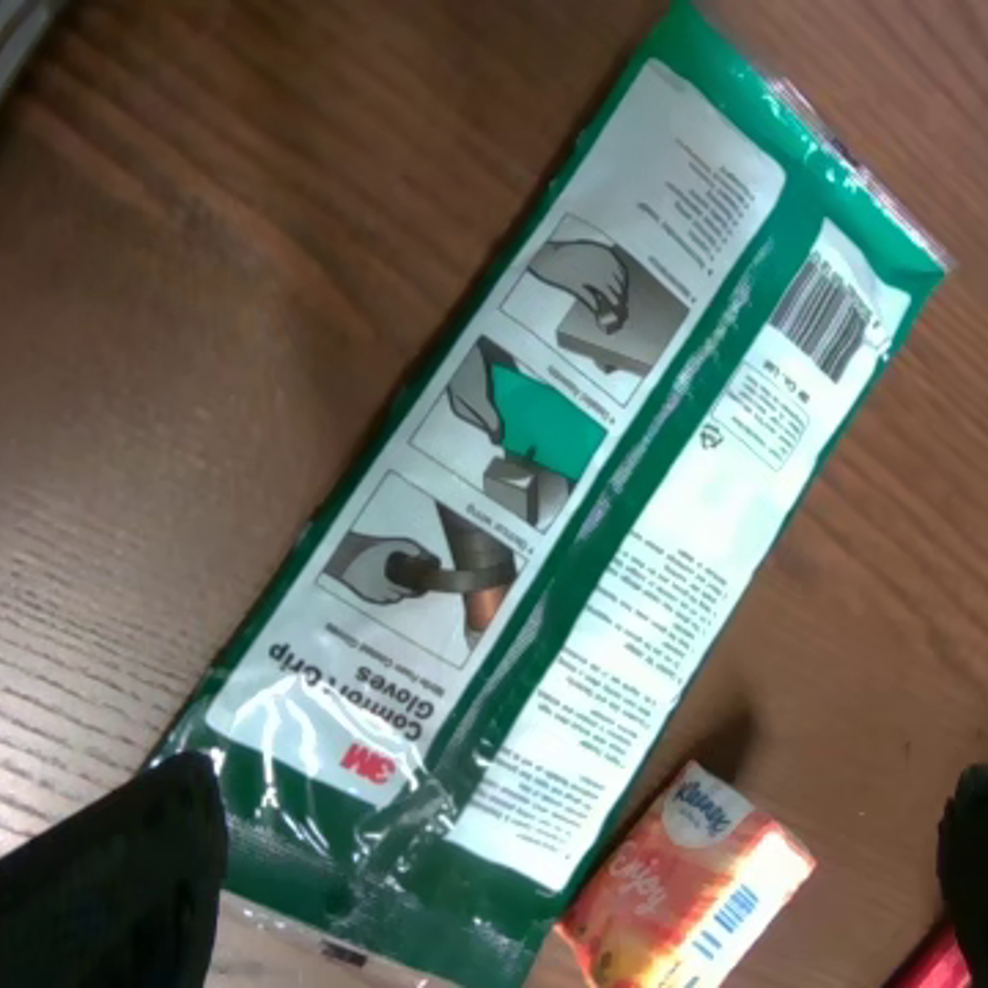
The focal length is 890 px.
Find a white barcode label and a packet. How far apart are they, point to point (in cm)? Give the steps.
White barcode label: pixel (821, 314), depth: about 30.7 cm
Packet: pixel (456, 668), depth: about 26.7 cm
Gap in the image plane: about 16.5 cm
Depth gap = 30.7 - 26.7 = 4.0 cm
Straight-line distance = sqrt(gap in the image plane^2 + depth gap^2) = sqrt(16.5^2 + 4.0^2) = 17.0 cm
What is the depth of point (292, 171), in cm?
25.2
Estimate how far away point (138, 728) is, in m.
0.248
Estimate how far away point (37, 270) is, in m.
0.230
